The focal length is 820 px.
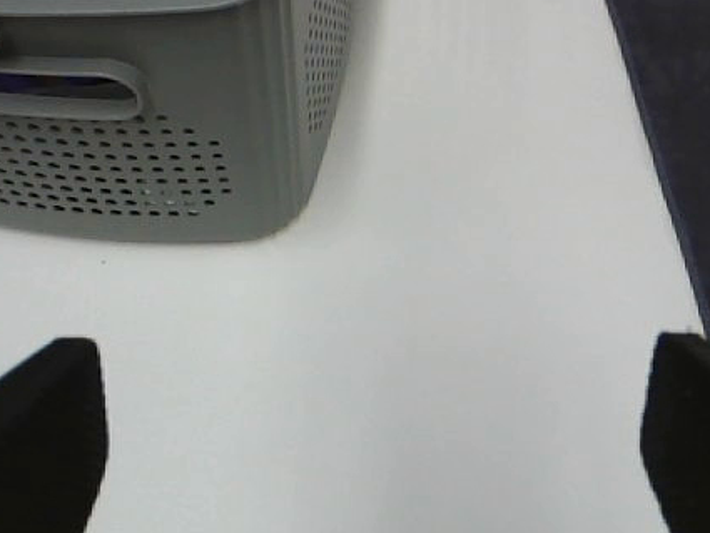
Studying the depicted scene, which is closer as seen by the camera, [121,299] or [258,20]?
[258,20]

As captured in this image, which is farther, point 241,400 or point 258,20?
point 241,400

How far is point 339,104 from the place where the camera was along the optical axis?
21.17 inches

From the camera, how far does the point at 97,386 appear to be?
4.80 inches

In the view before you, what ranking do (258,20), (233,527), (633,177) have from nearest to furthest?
(258,20)
(233,527)
(633,177)

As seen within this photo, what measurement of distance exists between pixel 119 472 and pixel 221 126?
176 millimetres

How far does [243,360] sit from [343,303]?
62 millimetres

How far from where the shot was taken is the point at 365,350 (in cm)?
45.1

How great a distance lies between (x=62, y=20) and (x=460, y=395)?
0.860ft

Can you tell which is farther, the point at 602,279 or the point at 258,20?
the point at 602,279

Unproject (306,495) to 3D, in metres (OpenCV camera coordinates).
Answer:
(-0.023, 0.109, 0.413)

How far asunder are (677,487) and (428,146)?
41.9 centimetres

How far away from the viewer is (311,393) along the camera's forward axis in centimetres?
43.9

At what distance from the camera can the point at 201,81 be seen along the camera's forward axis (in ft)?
1.167

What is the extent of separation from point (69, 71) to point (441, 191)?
0.238 m

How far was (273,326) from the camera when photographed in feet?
1.503

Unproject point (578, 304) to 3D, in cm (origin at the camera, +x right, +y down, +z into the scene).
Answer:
(12.5, 2.1, 46.2)

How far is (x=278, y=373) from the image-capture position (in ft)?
1.457

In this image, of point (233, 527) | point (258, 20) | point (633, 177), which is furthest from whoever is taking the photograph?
point (633, 177)

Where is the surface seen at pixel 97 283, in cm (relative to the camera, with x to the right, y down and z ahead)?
(-14.5, 0.9, 47.3)

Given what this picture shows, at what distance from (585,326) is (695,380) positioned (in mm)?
360

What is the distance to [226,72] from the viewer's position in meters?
0.352

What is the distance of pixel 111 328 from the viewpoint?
0.459 meters
